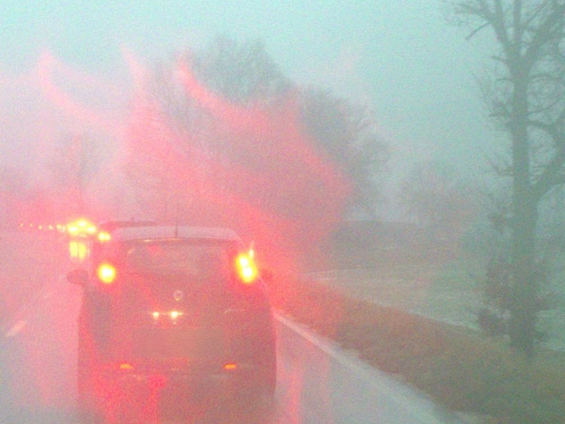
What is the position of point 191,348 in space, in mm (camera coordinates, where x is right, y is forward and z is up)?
(-712, 15448, -1055)

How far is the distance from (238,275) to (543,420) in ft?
8.95

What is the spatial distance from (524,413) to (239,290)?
2.42 meters

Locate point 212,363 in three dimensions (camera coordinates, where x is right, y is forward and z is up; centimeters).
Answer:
(-55, 1543, -118)

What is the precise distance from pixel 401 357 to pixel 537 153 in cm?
1179

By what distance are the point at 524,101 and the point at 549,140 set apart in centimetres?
74

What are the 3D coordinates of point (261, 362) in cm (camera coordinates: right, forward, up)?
(-17, 1556, -117)

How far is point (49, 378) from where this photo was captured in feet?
50.7

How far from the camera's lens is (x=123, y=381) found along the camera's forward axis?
1541 cm

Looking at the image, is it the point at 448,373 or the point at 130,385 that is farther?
the point at 448,373

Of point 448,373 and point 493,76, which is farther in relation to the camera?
point 493,76

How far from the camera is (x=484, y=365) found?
19723 mm

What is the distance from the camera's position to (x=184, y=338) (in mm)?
15423

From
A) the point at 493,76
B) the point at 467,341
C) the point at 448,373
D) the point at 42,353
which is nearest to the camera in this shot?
the point at 42,353

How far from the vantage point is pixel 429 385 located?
18285 mm

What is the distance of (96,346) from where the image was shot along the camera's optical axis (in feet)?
50.7

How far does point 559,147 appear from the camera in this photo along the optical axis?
3192 centimetres

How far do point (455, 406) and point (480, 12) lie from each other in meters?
16.7

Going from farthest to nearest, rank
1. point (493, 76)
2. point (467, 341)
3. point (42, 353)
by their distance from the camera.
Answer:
point (493, 76), point (467, 341), point (42, 353)

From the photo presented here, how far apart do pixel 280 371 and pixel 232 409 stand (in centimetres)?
49

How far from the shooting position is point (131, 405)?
606 inches

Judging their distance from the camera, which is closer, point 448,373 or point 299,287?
point 299,287

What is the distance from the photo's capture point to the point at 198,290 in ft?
50.9
